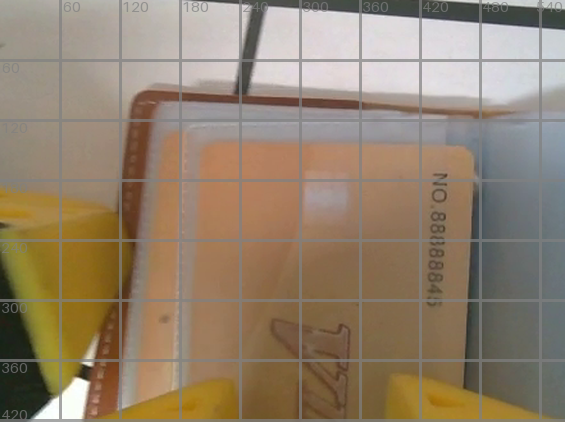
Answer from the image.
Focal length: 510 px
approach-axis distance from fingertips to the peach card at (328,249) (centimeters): 1.6
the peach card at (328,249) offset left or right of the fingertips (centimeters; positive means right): 0.3
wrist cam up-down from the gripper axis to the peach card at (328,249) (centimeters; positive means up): 2.3
